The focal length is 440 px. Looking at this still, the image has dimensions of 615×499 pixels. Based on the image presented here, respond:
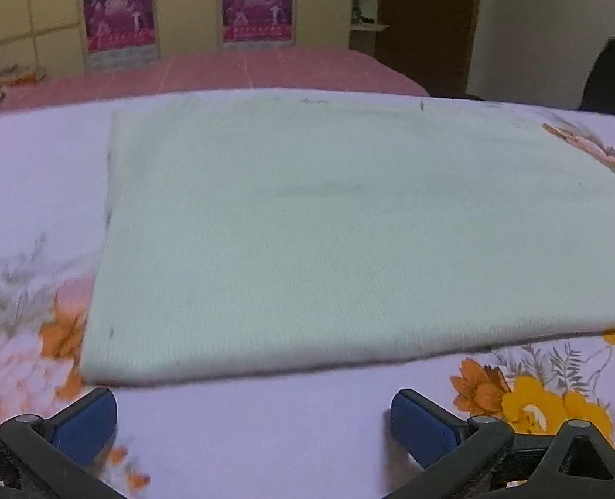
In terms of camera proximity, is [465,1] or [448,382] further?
[465,1]

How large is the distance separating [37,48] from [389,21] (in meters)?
2.152

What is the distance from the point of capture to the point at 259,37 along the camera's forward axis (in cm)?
215.1

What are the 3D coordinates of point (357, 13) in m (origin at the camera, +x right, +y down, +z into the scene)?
(0.360, -1.525, 2.543)

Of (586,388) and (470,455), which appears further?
(586,388)

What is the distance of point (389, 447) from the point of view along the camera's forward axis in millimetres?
128

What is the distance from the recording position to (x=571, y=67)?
7.046 ft

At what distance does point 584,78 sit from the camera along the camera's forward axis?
2.070 m

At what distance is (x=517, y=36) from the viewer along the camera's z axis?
2.522 metres

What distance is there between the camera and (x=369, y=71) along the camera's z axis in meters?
1.554

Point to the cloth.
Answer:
(349, 241)

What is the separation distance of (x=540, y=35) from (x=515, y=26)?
25.1 cm

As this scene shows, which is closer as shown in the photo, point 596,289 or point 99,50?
point 596,289

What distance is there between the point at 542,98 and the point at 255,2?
186.5 centimetres

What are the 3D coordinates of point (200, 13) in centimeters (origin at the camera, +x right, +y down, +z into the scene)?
(-51.0, -123.4, 199.3)

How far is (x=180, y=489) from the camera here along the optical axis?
4.39 inches

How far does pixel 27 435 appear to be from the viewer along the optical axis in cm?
7.4

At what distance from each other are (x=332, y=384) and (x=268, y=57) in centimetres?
169.6
